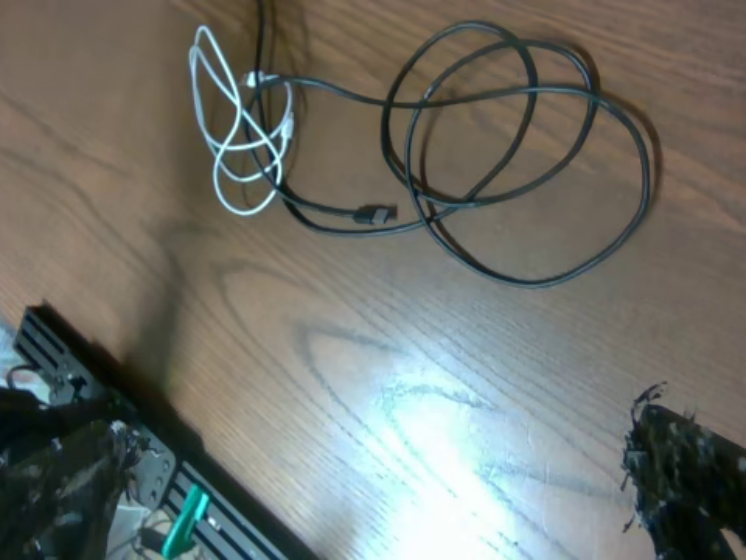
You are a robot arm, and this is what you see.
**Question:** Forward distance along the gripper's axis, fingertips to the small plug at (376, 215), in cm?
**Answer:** 32.8 centimetres

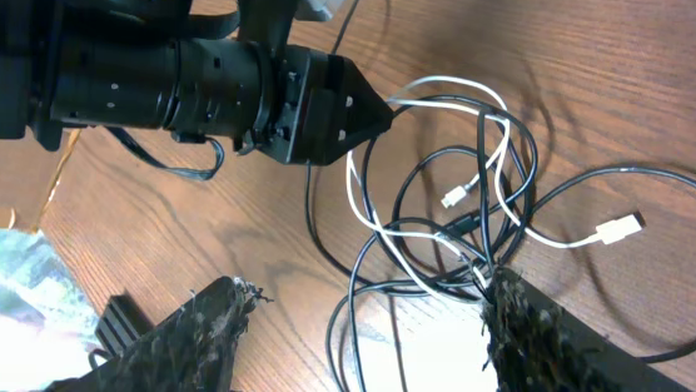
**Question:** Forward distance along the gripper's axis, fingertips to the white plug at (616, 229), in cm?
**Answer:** 17.6 centimetres

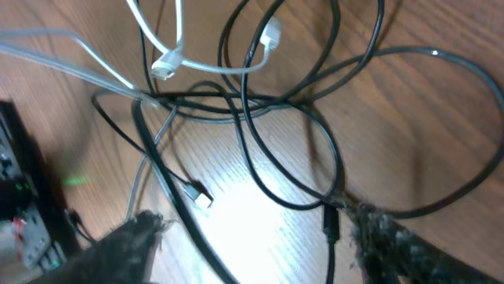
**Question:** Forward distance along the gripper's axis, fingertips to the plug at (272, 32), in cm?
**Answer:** 19.6 centimetres

